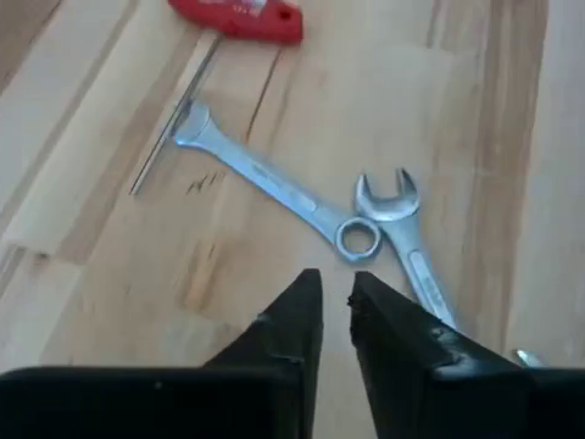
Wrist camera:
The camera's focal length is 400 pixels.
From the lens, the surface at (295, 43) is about 0.212 meters away.
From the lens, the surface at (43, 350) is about 0.161 meters away.
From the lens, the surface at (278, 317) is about 0.075 meters away.
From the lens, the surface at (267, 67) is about 0.207 meters away.
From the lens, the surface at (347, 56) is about 0.208 meters away.
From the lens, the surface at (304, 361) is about 0.062 meters away.
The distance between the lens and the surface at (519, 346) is 0.153 meters.
